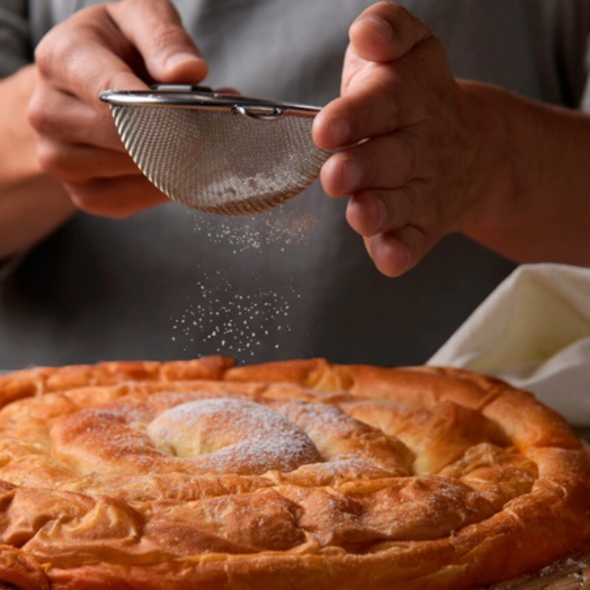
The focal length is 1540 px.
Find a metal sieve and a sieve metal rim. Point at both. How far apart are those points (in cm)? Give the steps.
Metal sieve: pixel (219, 146), depth ≈ 72.9 cm
Sieve metal rim: pixel (207, 101), depth ≈ 66.7 cm
Difference across the image ≈ 1.4 cm
Depth difference = 72.9 − 66.7 = 6.2 cm
Straight-line distance = √(difference across the image² + depth difference²) = √(1.4² + 6.2²) = 6.4 cm
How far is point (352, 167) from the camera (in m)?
0.65
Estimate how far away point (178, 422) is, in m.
0.71
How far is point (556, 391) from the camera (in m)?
0.87
